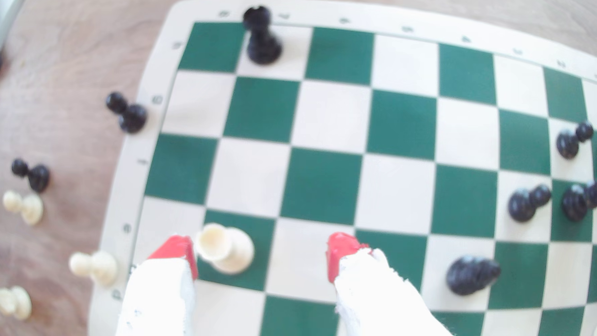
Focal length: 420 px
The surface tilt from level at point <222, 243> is 10 degrees.
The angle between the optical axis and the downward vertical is 19 degrees.
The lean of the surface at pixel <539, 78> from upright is 90 degrees.
